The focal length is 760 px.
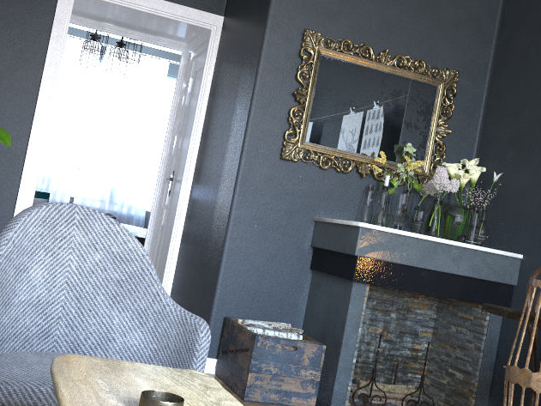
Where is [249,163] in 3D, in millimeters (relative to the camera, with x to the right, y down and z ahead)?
(-118, -225, 4325)

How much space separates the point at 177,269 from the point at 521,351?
7.57 feet

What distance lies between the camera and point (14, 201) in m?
4.99

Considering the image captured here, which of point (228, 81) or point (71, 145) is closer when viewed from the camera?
point (228, 81)

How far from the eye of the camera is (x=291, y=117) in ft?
14.3

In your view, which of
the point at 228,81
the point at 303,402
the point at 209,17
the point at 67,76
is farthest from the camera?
the point at 67,76

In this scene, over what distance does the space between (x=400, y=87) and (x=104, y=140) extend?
228 inches

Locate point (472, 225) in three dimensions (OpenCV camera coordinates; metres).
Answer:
(1.14, 0.13, 4.33)

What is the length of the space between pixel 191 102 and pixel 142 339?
4.10 meters

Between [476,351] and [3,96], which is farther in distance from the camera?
[3,96]

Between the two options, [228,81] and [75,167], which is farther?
[75,167]

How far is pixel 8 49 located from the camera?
4.95 meters

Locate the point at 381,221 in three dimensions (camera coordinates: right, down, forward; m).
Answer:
(0.63, 0.11, 4.37)

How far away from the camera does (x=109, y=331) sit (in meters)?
2.12

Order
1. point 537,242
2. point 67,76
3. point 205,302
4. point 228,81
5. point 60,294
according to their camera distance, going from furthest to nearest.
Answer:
point 67,76, point 228,81, point 205,302, point 537,242, point 60,294

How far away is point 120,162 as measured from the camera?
9680 mm

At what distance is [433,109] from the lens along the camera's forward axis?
4.67m

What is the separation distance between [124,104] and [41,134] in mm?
4803

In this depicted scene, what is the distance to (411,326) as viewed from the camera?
15.2 ft

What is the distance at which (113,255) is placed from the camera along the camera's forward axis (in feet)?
7.04

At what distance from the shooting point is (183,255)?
5176 millimetres

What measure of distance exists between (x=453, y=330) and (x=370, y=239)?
0.97 metres

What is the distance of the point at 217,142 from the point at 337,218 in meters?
0.95
